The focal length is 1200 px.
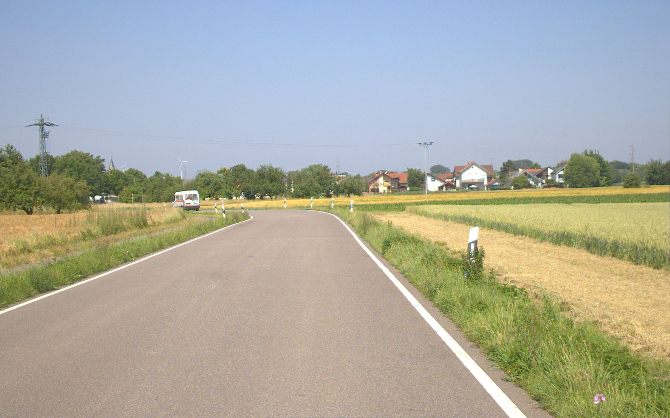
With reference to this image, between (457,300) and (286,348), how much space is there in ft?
12.4

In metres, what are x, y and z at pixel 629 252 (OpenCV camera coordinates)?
(7.90, 1.26, 31.84)

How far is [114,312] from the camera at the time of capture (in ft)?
50.9

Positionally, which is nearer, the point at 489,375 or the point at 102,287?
the point at 489,375

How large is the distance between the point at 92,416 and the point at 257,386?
1.62m

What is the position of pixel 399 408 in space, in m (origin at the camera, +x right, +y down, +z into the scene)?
(0.47, 1.43, 8.42)

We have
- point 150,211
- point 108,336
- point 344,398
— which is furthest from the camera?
point 150,211

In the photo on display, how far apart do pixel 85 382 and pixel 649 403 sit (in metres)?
4.59

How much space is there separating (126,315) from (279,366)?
5.24 m

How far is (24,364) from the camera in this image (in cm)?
1088

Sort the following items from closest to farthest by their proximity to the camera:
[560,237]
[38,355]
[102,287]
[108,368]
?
[108,368]
[38,355]
[102,287]
[560,237]

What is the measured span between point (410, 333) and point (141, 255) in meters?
17.2

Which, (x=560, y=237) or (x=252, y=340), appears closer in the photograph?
(x=252, y=340)

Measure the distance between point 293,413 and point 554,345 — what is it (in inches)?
135

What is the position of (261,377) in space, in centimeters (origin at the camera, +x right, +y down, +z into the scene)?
(-58, 140, 977)

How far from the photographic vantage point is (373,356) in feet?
35.8

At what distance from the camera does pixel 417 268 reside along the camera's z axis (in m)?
21.1

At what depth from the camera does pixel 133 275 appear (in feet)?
77.1

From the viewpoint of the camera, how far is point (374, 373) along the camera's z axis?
9.92m

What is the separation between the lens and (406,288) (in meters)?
18.6

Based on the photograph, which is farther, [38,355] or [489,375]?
[38,355]

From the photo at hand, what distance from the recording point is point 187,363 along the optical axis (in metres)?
10.4

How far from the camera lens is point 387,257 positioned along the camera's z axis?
26542 mm
